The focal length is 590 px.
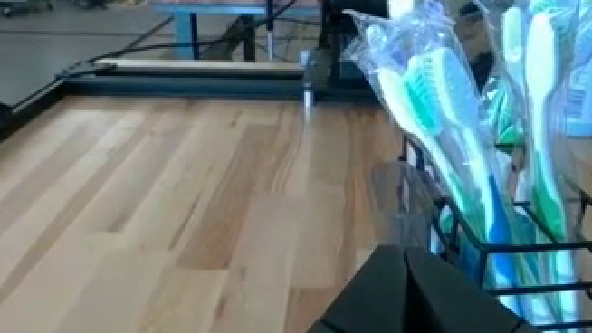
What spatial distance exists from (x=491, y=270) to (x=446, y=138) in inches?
2.61

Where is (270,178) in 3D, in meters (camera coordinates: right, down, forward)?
(-0.020, 0.010, 0.488)

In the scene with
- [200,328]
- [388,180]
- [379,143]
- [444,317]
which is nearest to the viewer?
[444,317]

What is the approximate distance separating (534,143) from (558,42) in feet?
0.140

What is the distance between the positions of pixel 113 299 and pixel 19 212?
13.8 centimetres

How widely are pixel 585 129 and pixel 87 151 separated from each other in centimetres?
47.9

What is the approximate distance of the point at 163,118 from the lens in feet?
2.002

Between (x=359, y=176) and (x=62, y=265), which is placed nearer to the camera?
(x=62, y=265)

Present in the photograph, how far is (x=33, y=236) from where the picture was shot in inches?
16.31

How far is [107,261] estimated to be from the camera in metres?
0.386

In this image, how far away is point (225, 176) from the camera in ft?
1.615

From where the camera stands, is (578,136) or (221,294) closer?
(221,294)

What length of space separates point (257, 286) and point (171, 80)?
0.402 meters

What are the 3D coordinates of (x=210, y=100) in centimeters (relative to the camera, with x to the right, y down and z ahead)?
(-9.3, -7.3, 66.3)

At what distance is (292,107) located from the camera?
634 mm

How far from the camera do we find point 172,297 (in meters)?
0.352

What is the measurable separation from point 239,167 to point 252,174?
0.020 m

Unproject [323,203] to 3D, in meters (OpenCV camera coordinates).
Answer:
(0.022, 0.029, 0.449)

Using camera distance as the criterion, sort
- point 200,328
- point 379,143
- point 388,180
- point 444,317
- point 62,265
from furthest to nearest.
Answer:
1. point 379,143
2. point 388,180
3. point 62,265
4. point 200,328
5. point 444,317

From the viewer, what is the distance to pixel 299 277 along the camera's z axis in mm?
365

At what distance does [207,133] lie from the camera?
57.4cm

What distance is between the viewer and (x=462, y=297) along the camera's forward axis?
80 millimetres

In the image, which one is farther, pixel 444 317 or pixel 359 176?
pixel 359 176
